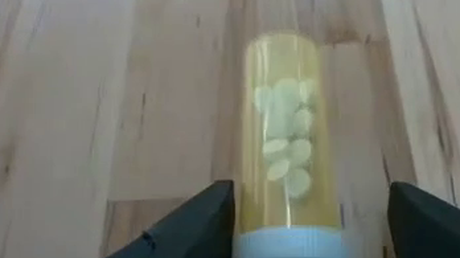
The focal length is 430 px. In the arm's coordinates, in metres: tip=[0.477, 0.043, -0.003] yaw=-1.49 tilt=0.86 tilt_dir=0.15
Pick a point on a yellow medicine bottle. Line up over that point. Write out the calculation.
Yellow medicine bottle: pixel (287, 172)
Going straight down, the gripper lands at: (320, 202)
Offset right in the image ≈ -0.008 m
Offset up in the image ≈ 0.003 m
Image right, in the arm's axes = (cos(yaw), sin(yaw)) = (cos(-1.49), sin(-1.49)) = (0.081, -0.997)
Image up, in the arm's axes = (-sin(yaw), cos(yaw)) = (0.997, 0.081)
Move = offset right × image right + offset up × image up = -0.008 × (0.081, -0.997) + 0.003 × (0.997, 0.081) = (0.002, 0.008) m
Goal = tip + move = (0.477, 0.043) + (0.002, 0.008) = (0.479, 0.051) m
Length of the move = √(0.002² + 0.008²) = 0.008 m
Lined up already (within 0.02 m)? 0.008 < 0.02, so yes
